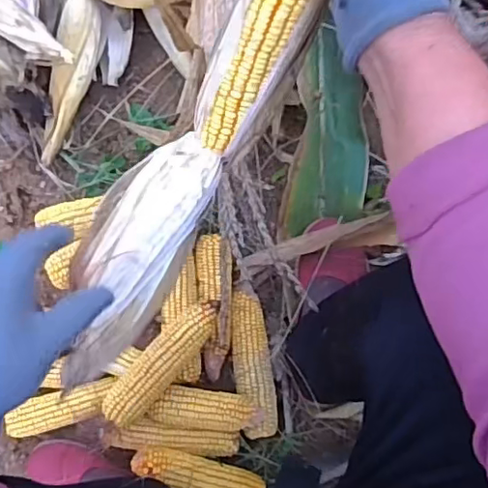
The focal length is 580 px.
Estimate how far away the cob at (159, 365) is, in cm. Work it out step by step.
Edge pixels: (210, 306), (107, 422)
Actual size ≈ 18.4 cm
Apparent size = √((210 - 107)² + (422 - 306)²) = 155 px
Depth = focal length × actual size / apparent size = 580 × 18.4 / 155 = 68.9 cm
